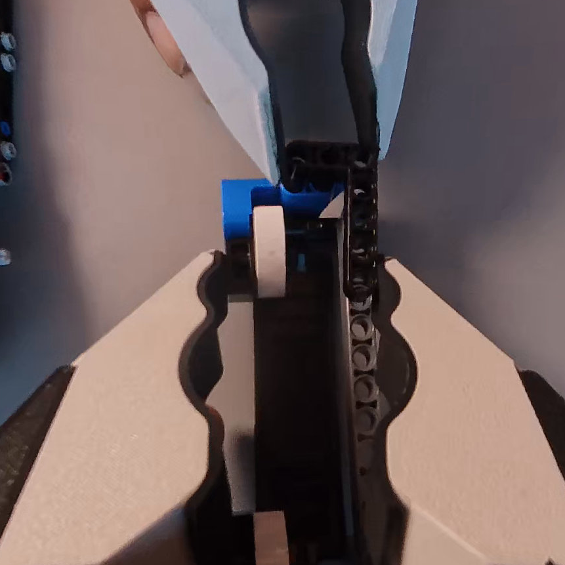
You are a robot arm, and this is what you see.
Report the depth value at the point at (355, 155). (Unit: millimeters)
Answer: 136 mm
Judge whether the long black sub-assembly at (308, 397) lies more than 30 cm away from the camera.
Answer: no
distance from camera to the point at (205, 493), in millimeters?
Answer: 70 mm
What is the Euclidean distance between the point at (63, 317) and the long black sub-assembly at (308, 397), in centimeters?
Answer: 8.1 cm
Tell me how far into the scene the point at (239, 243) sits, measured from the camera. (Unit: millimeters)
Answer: 148 mm
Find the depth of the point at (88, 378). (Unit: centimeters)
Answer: 9.1 cm
